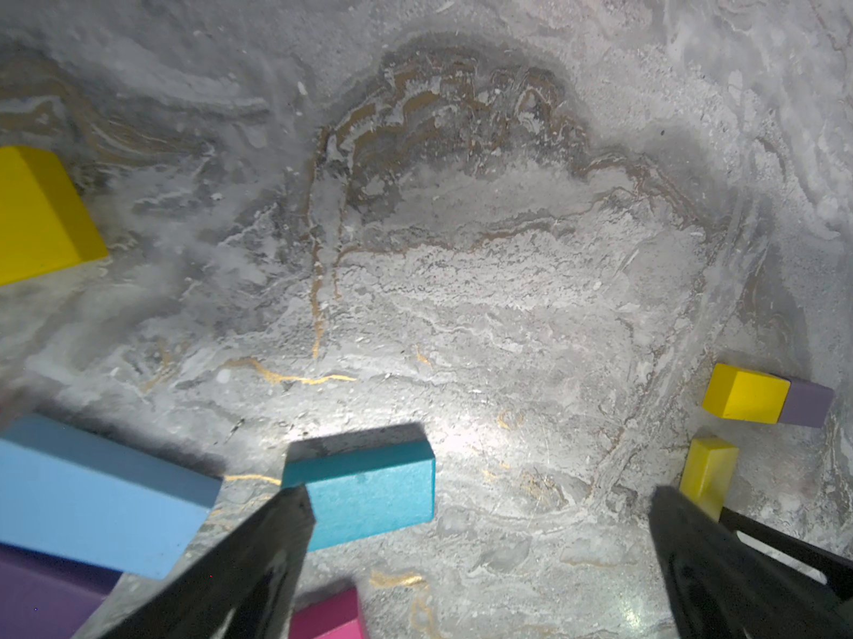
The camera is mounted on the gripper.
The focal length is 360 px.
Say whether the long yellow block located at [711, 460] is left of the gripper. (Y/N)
N

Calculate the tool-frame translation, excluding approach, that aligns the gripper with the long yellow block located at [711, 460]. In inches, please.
Right by 5.8 inches, down by 3.8 inches

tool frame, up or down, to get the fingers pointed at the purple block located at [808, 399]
Down

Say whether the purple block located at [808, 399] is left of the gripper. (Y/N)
N

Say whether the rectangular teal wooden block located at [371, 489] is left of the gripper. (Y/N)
Y

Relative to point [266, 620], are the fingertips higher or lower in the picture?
Higher

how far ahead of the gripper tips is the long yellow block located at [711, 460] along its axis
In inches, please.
Roughly 4.0 inches

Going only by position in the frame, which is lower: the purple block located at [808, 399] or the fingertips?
The fingertips

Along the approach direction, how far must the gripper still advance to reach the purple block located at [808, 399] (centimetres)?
Roughly 13.8 centimetres

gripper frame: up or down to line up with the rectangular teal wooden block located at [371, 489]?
Down

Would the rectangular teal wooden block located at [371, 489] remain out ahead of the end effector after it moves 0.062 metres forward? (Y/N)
N

